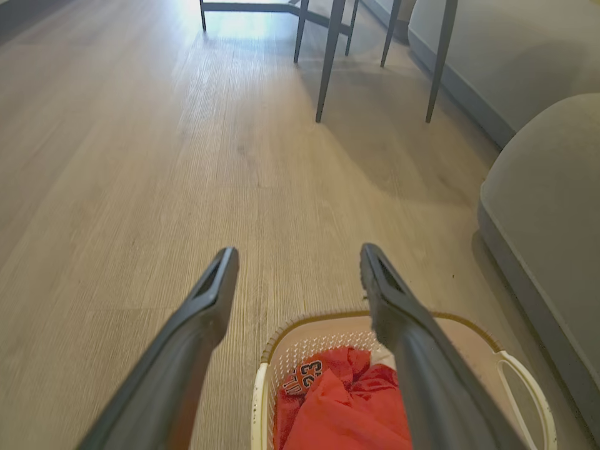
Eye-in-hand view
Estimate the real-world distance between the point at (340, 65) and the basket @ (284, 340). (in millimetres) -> About 1273 mm
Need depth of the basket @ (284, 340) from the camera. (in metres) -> About 0.371 m
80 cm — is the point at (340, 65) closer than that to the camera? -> No
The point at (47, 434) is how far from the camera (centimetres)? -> About 39.9 cm
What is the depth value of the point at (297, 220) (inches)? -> About 27.3 in
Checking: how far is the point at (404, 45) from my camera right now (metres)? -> About 1.543 m
